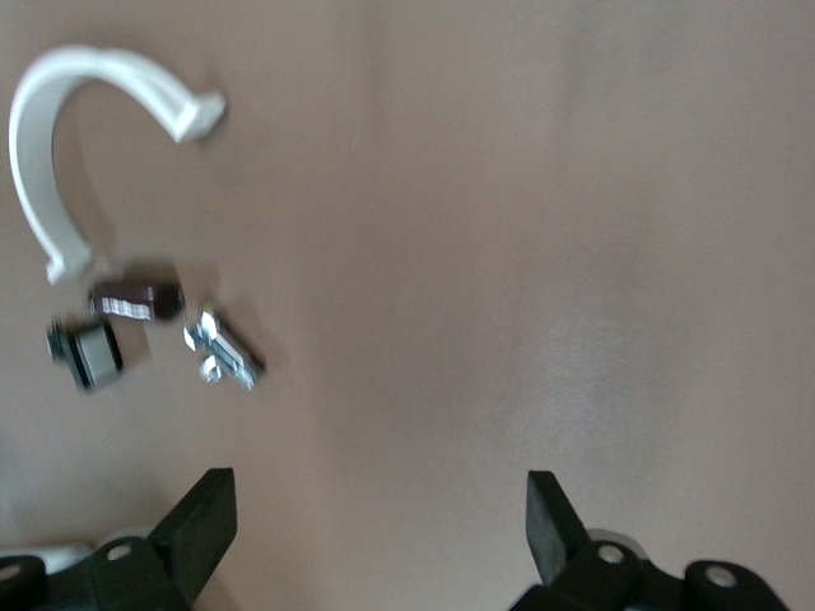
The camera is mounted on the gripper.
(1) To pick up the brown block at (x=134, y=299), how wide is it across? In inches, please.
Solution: The estimated width of the brown block at (x=134, y=299) is 1.2 in.
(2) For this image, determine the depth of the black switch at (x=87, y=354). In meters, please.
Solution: From the lens, the black switch at (x=87, y=354) is about 0.387 m away.
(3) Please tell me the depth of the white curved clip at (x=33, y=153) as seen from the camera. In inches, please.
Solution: The white curved clip at (x=33, y=153) sits 13.3 in from the camera.
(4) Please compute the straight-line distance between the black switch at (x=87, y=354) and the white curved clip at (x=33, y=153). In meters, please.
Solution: The distance separating the black switch at (x=87, y=354) and the white curved clip at (x=33, y=153) is roughly 0.152 m.
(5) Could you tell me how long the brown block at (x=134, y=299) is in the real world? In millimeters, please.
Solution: The estimated length of the brown block at (x=134, y=299) is 66 mm.
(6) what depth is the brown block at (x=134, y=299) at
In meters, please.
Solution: From where the picture was taken, the brown block at (x=134, y=299) is about 0.343 m away.
